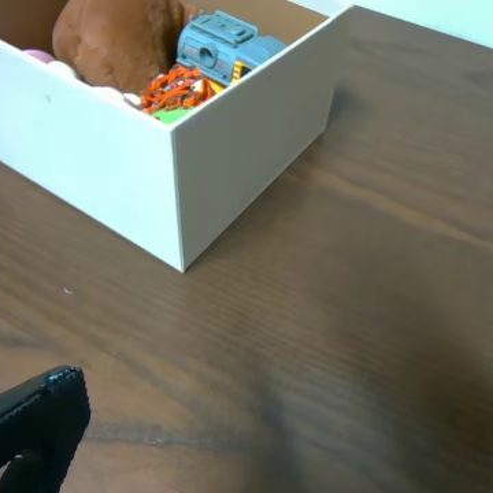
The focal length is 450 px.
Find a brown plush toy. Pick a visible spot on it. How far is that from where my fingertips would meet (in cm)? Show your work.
Where the fingertips would meet: at (290, 407), depth ≈ 9.5 cm
Brown plush toy: at (114, 34), depth ≈ 29.0 cm
Ahead = object depth - fingertip depth = 29.0 - 9.5 = 19.5 cm
Right of the fingertips ≈ -11.6 cm
Down from the fingertips ≈ -17.2 cm
Distance = √(ahead² + right² + down²) = √(19.5² + (-11.6)² + (-17.2)²) = 28.5 cm
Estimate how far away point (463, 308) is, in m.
0.28
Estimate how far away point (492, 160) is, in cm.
38.1
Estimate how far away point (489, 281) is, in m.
0.29
